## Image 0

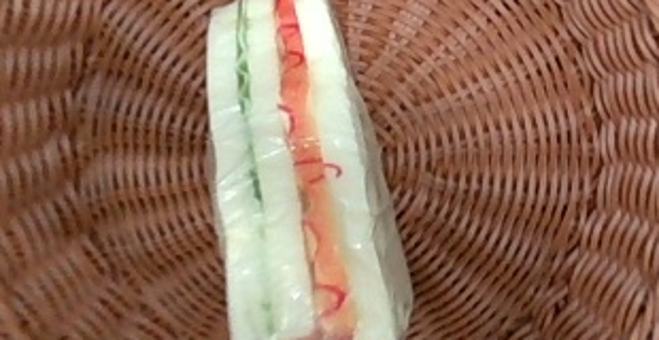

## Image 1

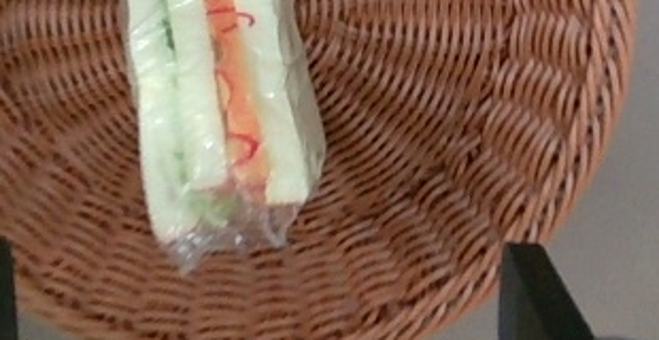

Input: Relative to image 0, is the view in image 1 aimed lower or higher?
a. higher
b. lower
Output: b
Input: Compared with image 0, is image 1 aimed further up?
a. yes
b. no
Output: b
